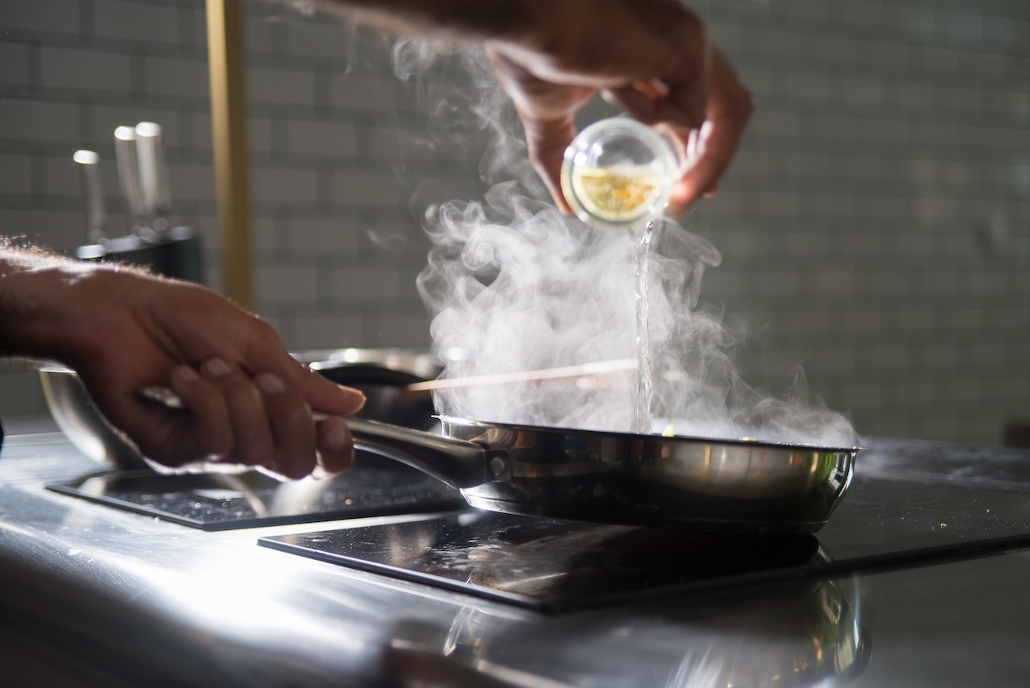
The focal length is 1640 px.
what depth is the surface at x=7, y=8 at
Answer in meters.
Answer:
About 2.30 metres
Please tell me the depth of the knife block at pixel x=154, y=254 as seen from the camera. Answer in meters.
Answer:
About 1.71 metres
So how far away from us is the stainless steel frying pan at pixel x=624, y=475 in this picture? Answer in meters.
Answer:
About 1.03 metres
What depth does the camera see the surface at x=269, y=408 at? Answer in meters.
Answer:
About 1.01 metres
